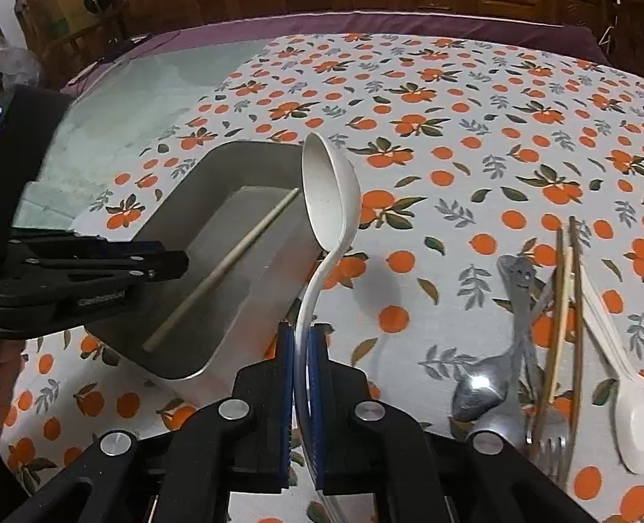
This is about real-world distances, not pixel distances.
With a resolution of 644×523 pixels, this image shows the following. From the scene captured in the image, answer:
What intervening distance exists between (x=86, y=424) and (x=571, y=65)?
0.757 m

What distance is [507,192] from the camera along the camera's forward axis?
0.301 metres

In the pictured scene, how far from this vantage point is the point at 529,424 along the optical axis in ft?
0.568

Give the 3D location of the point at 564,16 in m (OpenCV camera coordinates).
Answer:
(0.770, -0.738, 0.802)

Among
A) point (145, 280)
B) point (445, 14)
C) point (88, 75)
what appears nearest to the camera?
point (145, 280)

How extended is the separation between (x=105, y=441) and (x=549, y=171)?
381 mm

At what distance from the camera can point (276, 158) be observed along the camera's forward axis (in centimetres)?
32.5

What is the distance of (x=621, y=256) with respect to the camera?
9.38 inches

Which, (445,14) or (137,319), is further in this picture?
(445,14)

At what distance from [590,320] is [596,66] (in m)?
0.510

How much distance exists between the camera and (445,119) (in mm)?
385

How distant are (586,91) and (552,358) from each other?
1.379 feet

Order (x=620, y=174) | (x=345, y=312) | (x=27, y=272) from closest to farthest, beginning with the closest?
(x=27, y=272) → (x=345, y=312) → (x=620, y=174)

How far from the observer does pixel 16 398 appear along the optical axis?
0.243 metres

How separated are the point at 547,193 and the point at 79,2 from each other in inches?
82.46

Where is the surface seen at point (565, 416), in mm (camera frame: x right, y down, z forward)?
(150, 96, 182)

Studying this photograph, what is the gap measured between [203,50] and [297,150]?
0.616 m

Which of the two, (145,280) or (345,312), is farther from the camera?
(345,312)

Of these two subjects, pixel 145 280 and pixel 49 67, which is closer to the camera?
pixel 145 280

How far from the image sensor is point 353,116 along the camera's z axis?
16.35 inches

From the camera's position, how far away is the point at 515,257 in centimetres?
26.0

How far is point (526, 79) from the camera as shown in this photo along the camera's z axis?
0.425m

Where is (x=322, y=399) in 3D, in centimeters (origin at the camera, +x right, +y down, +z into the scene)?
(0.0, 3.3, 8.7)
